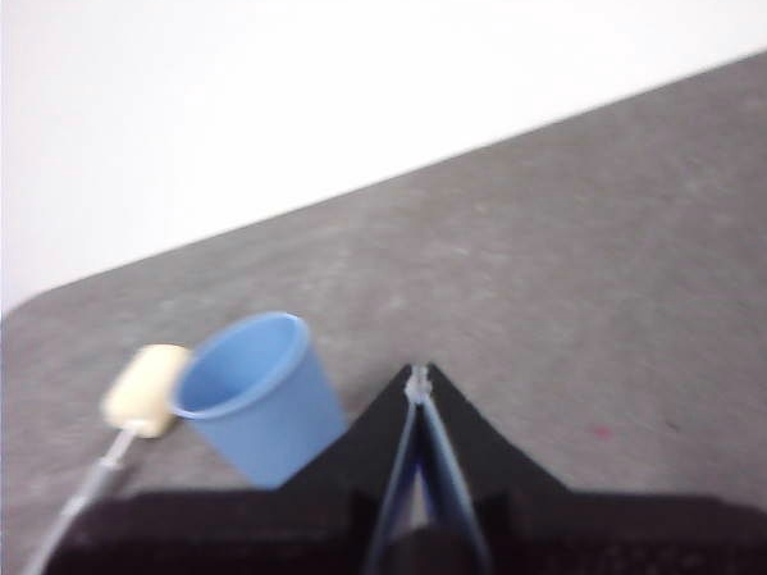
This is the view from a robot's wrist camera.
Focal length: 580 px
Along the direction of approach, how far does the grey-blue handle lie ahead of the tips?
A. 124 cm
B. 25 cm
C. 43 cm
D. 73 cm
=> B
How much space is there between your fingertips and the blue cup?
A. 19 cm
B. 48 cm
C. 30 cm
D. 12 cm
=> A
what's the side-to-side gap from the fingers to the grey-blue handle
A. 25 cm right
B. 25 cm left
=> B
